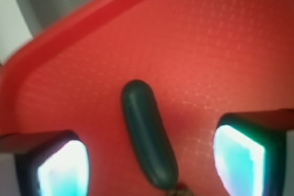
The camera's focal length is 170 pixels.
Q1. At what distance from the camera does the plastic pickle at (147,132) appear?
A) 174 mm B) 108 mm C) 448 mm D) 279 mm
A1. B

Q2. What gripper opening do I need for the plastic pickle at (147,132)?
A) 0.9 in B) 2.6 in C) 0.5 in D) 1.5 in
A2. A

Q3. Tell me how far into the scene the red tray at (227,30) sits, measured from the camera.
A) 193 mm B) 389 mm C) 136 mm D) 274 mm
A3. C

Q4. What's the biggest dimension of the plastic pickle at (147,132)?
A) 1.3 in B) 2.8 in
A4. B

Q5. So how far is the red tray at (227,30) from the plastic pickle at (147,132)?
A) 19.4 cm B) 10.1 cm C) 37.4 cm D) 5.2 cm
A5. B

